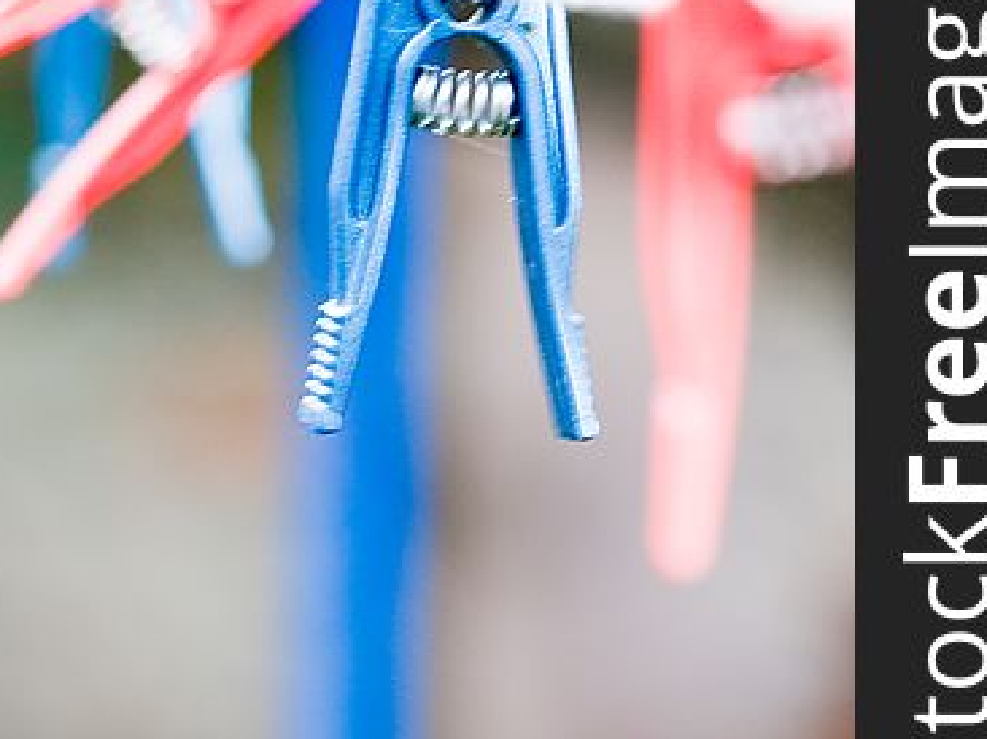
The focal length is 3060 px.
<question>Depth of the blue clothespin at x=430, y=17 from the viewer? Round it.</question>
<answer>Roughly 30 cm.</answer>
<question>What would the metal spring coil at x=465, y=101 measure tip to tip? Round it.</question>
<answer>Roughly 1 cm.</answer>
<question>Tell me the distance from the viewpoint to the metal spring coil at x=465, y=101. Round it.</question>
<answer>Roughly 30 cm.</answer>
